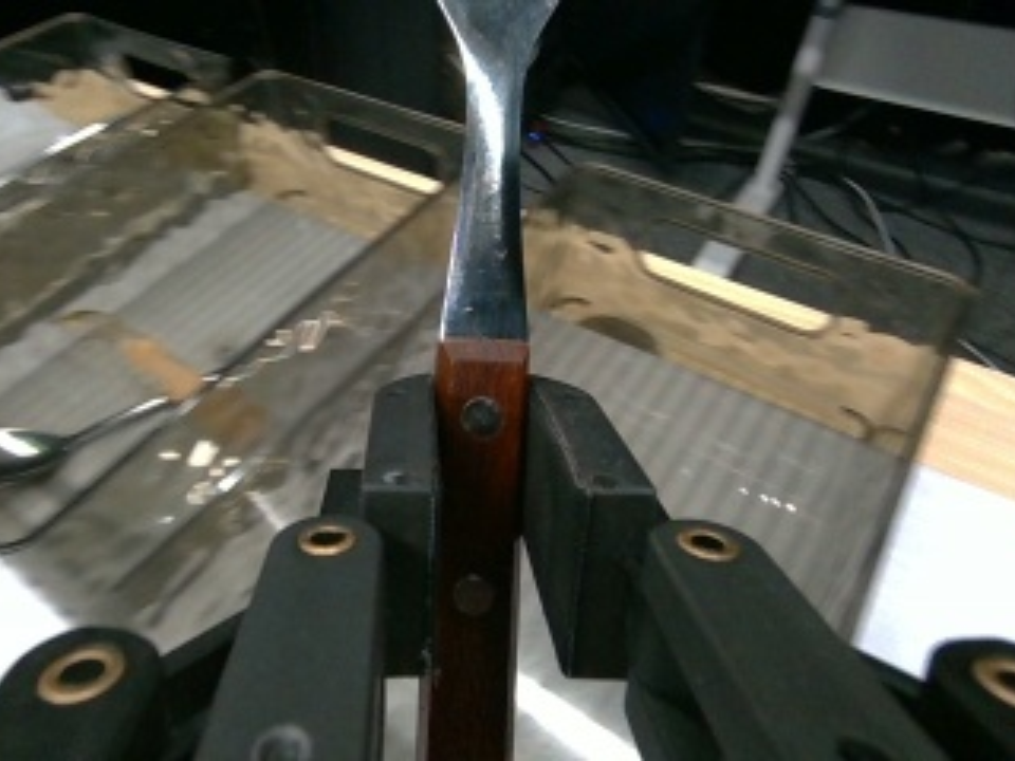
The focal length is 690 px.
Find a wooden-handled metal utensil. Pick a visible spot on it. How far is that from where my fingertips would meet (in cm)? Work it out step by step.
Where the fingertips would meet: pixel (463, 420), depth ~ 11.2 cm
Wooden-handled metal utensil: pixel (477, 382), depth ~ 8.9 cm
Forward = object depth - fingertip depth = 8.9 - 11.2 = -2.3 cm
Right of the fingertips ~ 0.0 cm
Down from the fingertips ~ -0.6 cm
Distance = sqrt(forward**2 + right**2 + down**2) = sqrt((-2.3)**2 + 0.0**2 + (-0.6)**2) = 2.4 cm
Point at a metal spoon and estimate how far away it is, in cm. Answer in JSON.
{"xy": [36, 442], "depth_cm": 29.5}
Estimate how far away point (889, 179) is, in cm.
152.7
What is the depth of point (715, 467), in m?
0.28
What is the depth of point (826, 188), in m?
1.51
